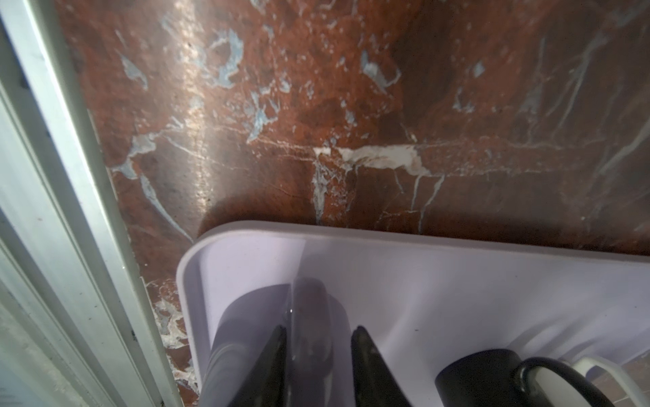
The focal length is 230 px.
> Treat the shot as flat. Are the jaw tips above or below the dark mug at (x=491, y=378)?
above
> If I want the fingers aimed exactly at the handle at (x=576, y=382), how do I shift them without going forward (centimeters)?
right by 17.6 / down by 8.1
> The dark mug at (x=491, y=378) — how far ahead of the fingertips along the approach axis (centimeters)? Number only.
4.6
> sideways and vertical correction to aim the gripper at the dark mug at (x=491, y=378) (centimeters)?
right by 14.7 / down by 11.8
